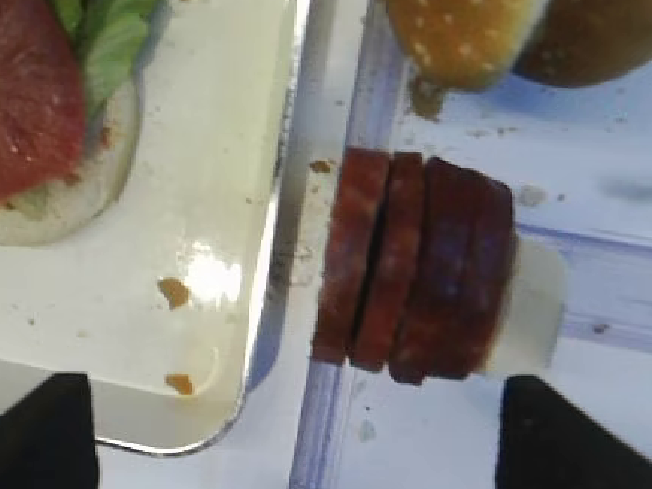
what depth is the point at (364, 363) at
No need to be exact. Spell it out. twenty centimetres
is the point at (176, 330) closer than 50 centimetres to the camera
Write 1 for yes and 0 for no. 1
Please tell me the depth of the point at (60, 212) as seen from the camera. No need to be exact. Spell it out. twenty-four centimetres
